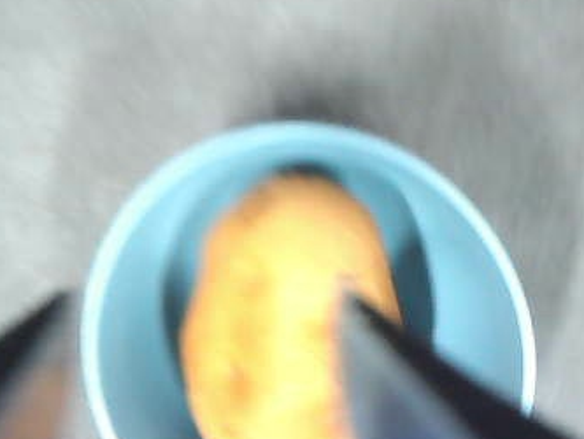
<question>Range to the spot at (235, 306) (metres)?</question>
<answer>~0.218 metres</answer>
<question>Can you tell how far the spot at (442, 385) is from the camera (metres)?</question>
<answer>~0.102 metres</answer>
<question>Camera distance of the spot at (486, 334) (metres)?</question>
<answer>~0.227 metres</answer>
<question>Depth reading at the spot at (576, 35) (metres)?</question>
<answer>~0.256 metres</answer>
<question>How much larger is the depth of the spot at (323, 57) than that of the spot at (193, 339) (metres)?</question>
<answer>~0.036 metres</answer>
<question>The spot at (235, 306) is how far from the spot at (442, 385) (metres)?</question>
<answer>~0.121 metres</answer>
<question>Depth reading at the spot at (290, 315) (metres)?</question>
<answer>~0.212 metres</answer>
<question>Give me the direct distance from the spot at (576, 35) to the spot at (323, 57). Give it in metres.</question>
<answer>~0.079 metres</answer>
